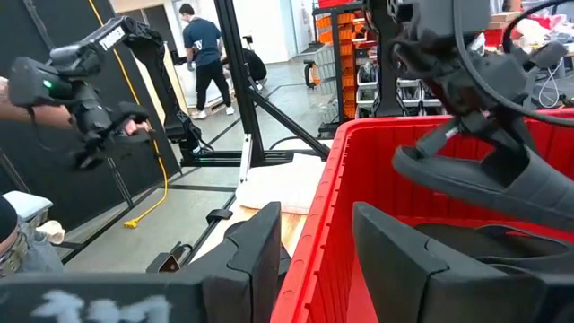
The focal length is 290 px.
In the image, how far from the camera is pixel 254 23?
16.845 ft

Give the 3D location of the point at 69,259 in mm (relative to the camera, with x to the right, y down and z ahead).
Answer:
(-1477, 658, 1938)

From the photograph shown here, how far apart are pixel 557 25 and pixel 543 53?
2.547 m

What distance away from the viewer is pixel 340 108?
2.751m

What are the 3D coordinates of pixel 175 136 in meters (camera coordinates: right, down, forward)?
(-0.342, -0.079, 0.881)

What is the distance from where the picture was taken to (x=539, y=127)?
1.341 ft

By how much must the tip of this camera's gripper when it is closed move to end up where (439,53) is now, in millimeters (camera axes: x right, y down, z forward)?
(157, -139, 207)

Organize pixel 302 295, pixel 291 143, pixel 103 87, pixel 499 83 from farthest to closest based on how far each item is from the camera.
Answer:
pixel 103 87 > pixel 291 143 > pixel 499 83 > pixel 302 295

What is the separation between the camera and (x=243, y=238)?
2.89 inches

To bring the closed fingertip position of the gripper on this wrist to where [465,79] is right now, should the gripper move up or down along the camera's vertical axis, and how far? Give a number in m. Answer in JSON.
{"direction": "up", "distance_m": 0.108}

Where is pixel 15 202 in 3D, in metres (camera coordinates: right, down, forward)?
(-0.973, 0.142, 1.025)

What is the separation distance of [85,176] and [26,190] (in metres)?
0.361

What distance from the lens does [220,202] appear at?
2254 mm

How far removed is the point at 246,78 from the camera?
750 mm

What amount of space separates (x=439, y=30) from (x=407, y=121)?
0.200 metres

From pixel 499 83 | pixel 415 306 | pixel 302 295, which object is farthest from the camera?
pixel 499 83

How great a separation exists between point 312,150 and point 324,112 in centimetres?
233.0

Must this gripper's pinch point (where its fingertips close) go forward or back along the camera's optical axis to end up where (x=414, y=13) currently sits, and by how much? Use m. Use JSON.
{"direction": "forward", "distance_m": 0.187}

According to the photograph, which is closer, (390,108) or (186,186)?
(390,108)

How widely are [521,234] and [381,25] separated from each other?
1.497 feet

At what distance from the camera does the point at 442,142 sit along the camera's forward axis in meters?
0.351

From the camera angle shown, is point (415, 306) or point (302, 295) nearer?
point (415, 306)

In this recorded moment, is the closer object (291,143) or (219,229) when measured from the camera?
(219,229)

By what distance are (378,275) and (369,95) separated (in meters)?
2.442

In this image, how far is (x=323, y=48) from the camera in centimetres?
263.9

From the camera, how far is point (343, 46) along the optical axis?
8.061 feet

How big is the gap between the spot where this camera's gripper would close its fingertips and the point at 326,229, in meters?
0.178
